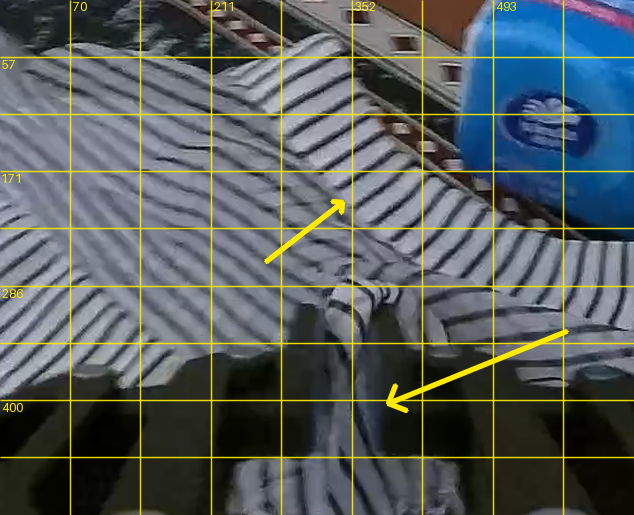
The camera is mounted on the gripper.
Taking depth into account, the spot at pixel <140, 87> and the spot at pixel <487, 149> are 0.120 meters apart.
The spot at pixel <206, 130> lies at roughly 0.218 meters from the camera.
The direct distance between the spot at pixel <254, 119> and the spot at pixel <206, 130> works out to 0.015 meters.
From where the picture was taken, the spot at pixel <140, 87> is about 0.231 meters away.
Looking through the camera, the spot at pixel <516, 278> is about 0.177 meters away.
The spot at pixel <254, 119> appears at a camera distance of 0.217 meters.
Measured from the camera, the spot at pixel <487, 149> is 0.180 meters away.
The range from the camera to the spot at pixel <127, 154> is 0.219 meters.
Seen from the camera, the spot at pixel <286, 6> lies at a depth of 0.241 meters.
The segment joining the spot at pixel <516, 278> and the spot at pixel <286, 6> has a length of 0.130 meters.
